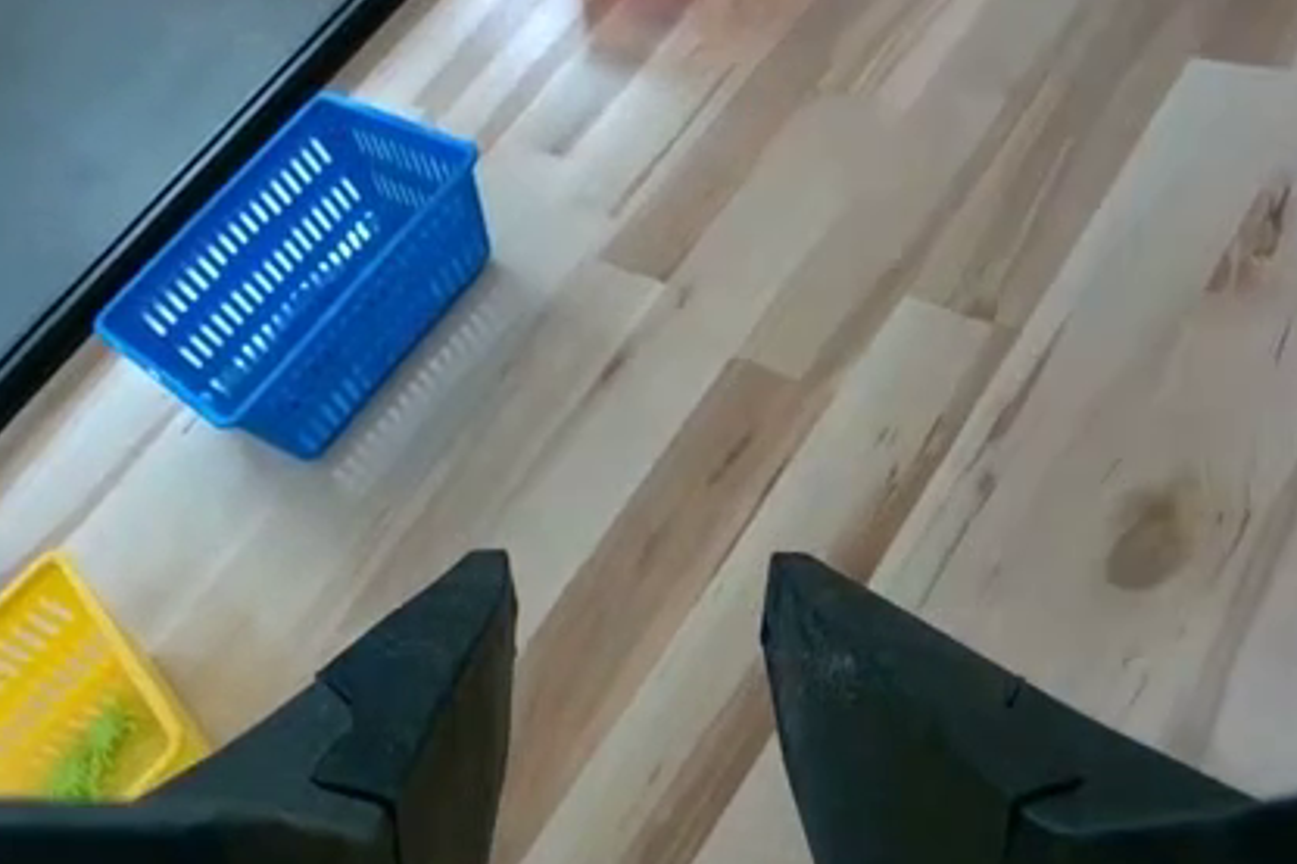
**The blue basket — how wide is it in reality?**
16.6 cm.

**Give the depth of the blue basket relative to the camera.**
49.1 cm.

